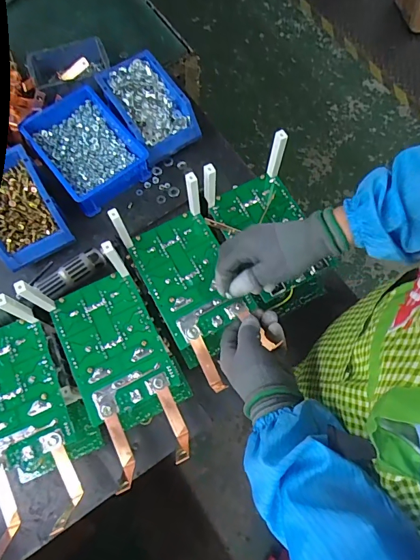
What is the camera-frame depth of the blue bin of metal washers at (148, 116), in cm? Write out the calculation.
Edges: (121, 62), (181, 149)
Real size across the line of sight ≈ 19.1 cm
Apparent size = √((181 − 121)² + (149 − 62)²) = 106 px
Focal length ≈ 390 px
Distance = focal length × real size ÷ apparent size = 390 × 19.1 ÷ 106 = 70.3 cm
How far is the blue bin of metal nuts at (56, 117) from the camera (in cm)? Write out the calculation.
Edges: (53, 103), (123, 192)
Real size across the line of sight ≈ 20.1 cm
Apparent size = √((123 − 53)² + (192 − 103)²) = 113 px
Distance = focal length × real size ÷ apparent size = 390 × 20.1 ÷ 113 = 69.4 cm
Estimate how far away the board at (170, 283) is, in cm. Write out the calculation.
Edges: (189, 173), (217, 392)
Real size across the line of sight ≈ 26.6 cm
Apparent size = √((217 − 189)² + (392 − 173)²) = 221 px
Distance = focal length × real size ÷ apparent size = 390 × 26.6 ÷ 221 = 46.9 cm
